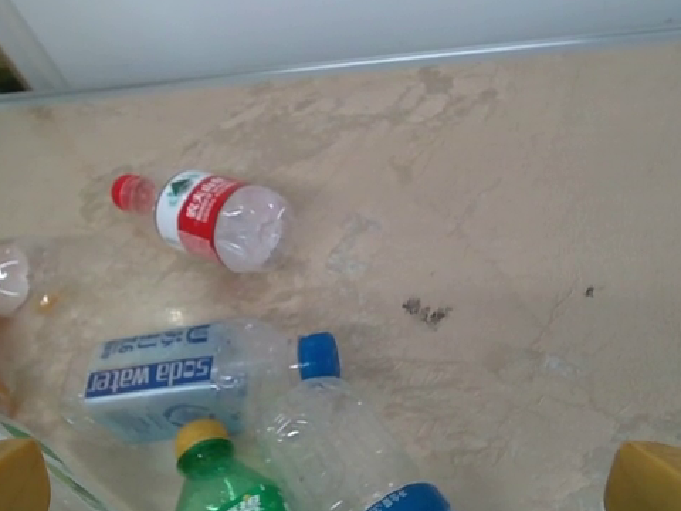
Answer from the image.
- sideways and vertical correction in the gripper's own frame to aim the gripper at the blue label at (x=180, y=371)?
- Left: 8.1 cm and down: 12.0 cm.
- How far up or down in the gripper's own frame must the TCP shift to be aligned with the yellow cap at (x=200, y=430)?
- Down: 14.8 cm.
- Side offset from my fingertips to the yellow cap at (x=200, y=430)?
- Left: 6.9 cm.
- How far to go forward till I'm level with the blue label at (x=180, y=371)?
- 18.0 cm.
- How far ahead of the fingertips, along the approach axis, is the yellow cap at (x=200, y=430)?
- 16.5 cm.
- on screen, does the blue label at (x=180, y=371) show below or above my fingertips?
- Above.
